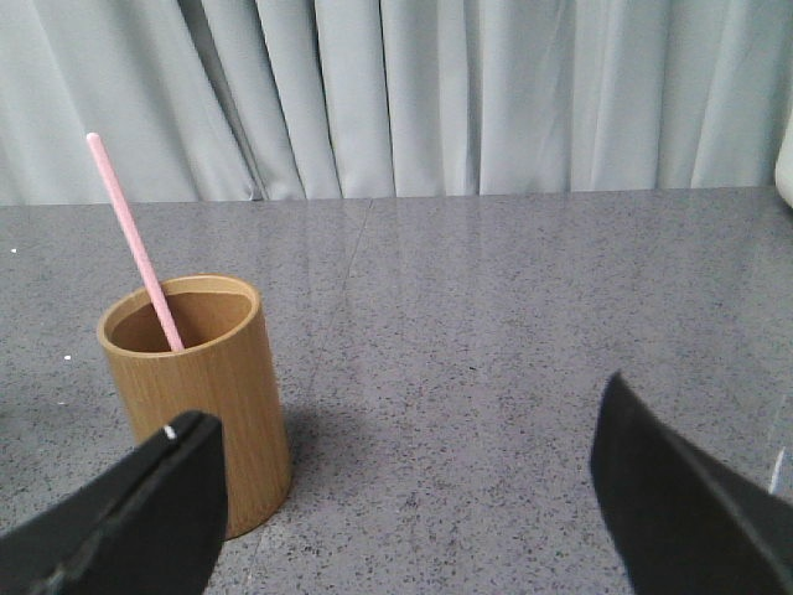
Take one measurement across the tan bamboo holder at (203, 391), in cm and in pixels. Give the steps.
Physical span ≈ 15.0 cm
Edges: (167, 281), (250, 530)
Apparent span = √((250 - 167)² + (530 - 281)²) = 262 px
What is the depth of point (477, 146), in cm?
76.9
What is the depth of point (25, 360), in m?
0.523
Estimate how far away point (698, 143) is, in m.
0.734
